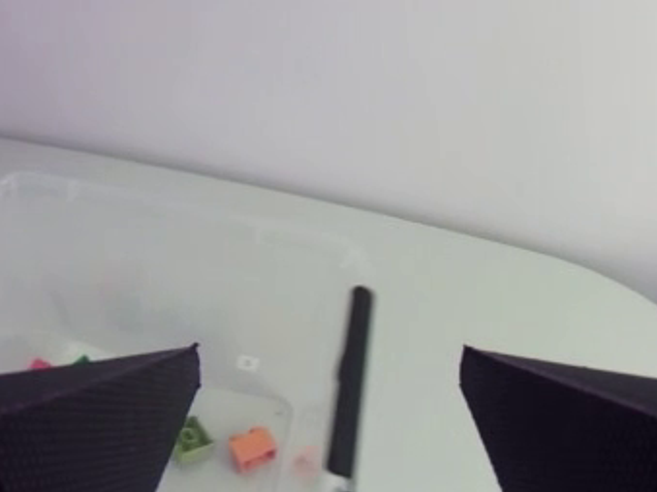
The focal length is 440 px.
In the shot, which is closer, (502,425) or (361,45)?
(502,425)

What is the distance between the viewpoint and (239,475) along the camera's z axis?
0.313 meters

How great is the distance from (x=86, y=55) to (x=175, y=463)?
0.529m

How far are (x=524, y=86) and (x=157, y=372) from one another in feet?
1.615

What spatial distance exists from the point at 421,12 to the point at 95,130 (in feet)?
1.617

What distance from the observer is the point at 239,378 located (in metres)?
0.374

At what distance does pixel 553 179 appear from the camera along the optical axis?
52.1cm

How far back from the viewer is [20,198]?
27.8cm

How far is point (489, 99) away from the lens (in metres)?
0.470

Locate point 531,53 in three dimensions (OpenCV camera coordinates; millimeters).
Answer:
(226, -216, 421)

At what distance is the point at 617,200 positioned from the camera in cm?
51.8

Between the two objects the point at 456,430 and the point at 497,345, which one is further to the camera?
the point at 497,345

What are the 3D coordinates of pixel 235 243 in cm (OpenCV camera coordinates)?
(-6.0, -0.2, 28.1)

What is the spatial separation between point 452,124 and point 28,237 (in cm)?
46.2

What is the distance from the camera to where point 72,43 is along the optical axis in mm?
495

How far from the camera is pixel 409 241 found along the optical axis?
55.9cm

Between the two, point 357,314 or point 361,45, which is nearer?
point 357,314

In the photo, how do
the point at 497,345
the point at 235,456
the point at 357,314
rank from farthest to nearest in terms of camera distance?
the point at 497,345 > the point at 235,456 > the point at 357,314

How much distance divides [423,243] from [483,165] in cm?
12.7

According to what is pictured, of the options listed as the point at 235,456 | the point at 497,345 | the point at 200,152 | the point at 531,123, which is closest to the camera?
the point at 235,456

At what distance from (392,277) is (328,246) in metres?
0.253

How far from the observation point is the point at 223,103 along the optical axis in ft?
1.756

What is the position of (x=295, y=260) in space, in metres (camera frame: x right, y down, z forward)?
(-0.021, 0.009, 0.279)
